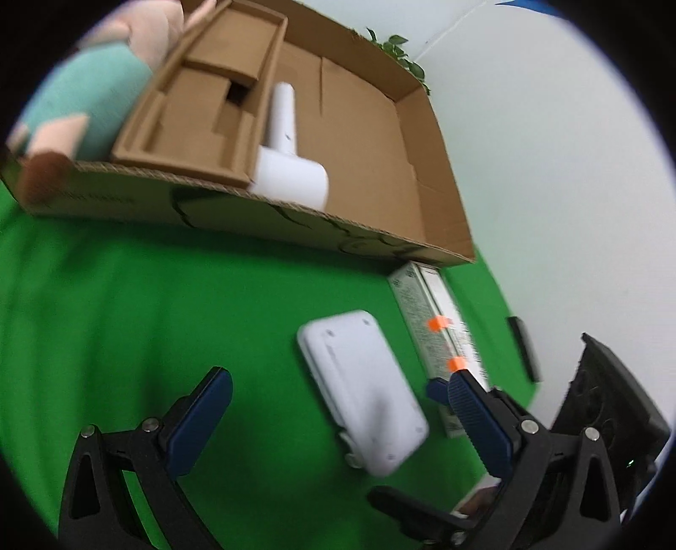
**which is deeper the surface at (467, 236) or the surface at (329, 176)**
surface at (467, 236)

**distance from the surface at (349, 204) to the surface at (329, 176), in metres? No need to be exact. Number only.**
0.04

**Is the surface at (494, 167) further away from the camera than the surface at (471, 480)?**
yes

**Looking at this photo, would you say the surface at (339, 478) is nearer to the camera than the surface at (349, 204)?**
yes

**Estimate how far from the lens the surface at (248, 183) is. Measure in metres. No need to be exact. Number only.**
0.12

